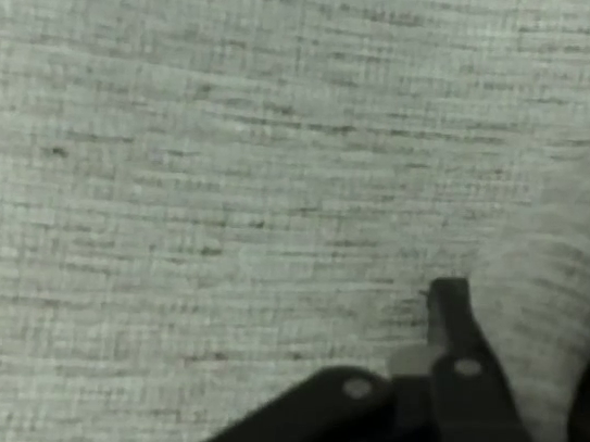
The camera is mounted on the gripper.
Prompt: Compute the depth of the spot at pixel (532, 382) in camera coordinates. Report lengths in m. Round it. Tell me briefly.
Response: 0.12 m.

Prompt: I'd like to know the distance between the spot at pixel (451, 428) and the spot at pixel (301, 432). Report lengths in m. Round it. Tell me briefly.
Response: Roughly 0.02 m.

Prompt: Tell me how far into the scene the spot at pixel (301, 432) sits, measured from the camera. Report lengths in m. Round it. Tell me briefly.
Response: Depth: 0.11 m.

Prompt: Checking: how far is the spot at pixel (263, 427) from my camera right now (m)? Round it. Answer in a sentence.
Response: I'd estimate 0.11 m.

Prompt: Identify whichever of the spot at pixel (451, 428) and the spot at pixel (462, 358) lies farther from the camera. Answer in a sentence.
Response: The more distant is the spot at pixel (462, 358).

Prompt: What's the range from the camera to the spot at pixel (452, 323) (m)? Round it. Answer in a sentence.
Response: It's 0.14 m away.

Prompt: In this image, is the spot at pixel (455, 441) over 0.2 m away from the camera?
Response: No

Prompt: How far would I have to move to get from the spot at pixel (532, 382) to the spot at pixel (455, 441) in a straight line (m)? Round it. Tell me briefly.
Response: 0.03 m

